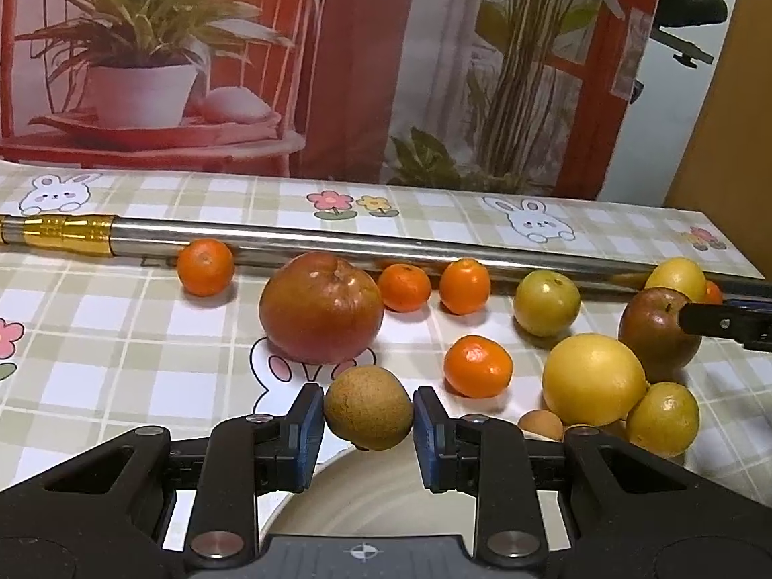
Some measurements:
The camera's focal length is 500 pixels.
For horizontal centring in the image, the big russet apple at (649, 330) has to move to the left.
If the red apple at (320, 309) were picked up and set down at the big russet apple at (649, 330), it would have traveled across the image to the right.
